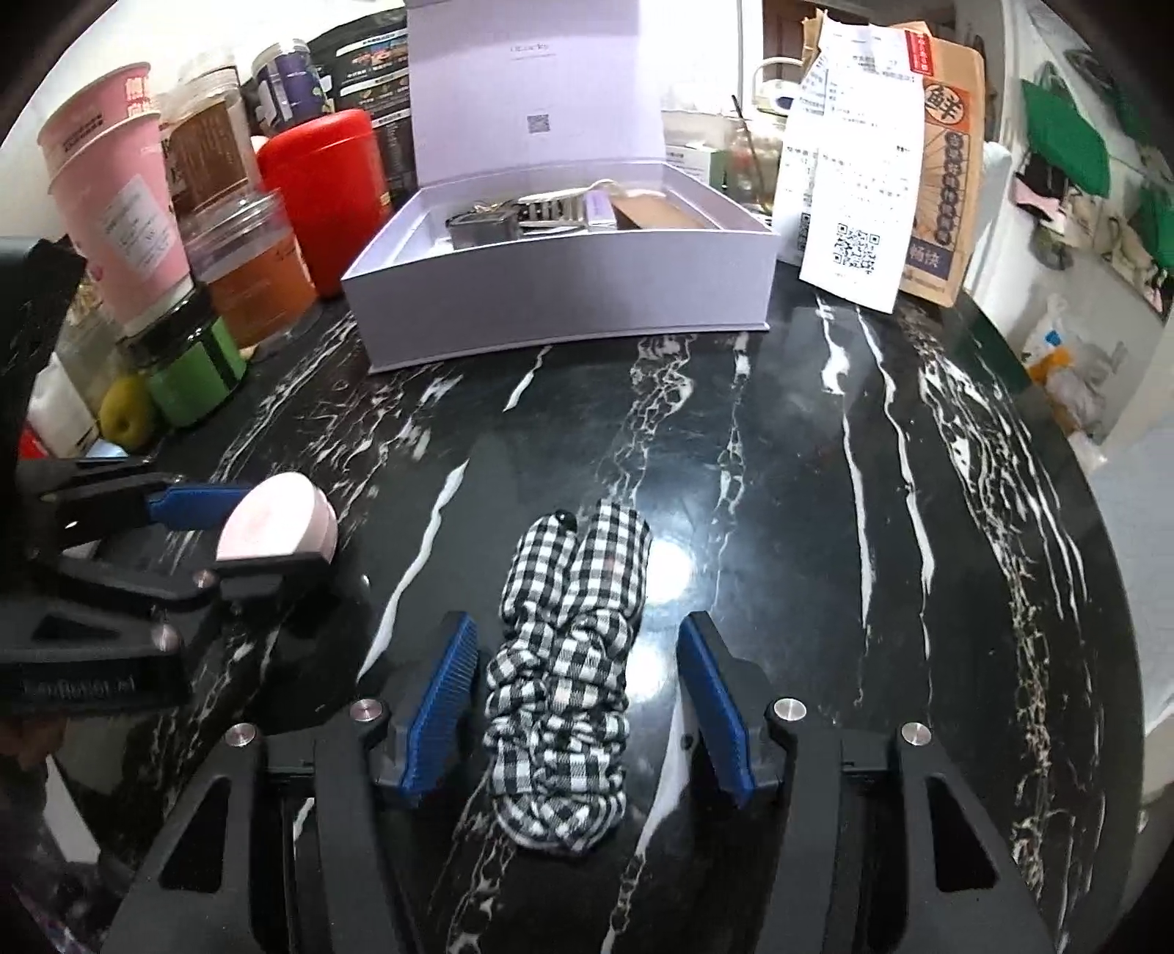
Tell me: the red canister or the open lilac box, which is nearer the camera?
Answer: I'd say the open lilac box.
how far away is the black-and-white checked scrunchie from the camera in this shot
Answer: Depth: 0.103 metres.
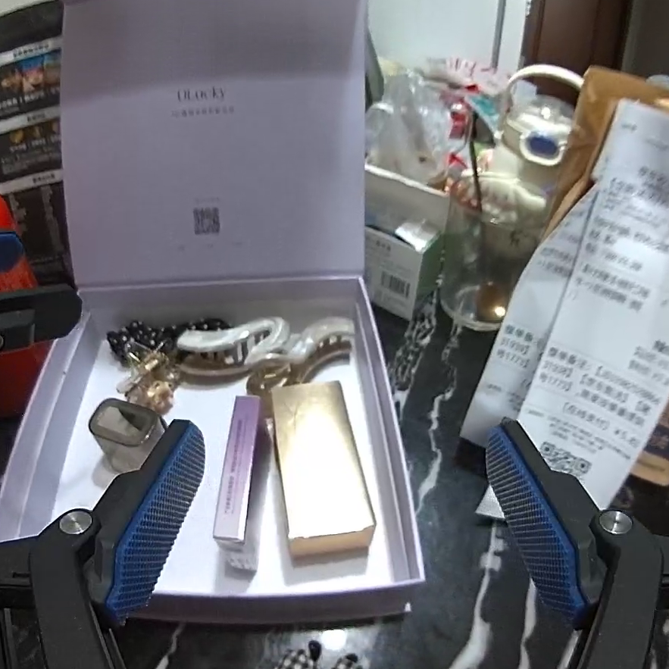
how far away is the lilac tube from the camera in this shot
Answer: Depth: 0.217 metres.
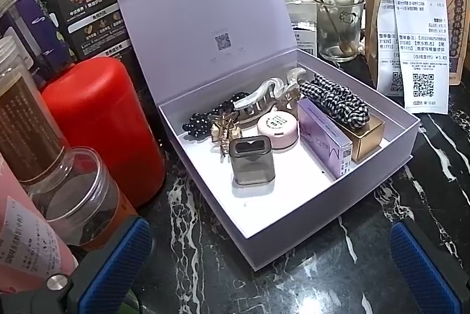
how far away is the grey translucent case from the camera in this shot
Answer: Depth: 0.314 metres.
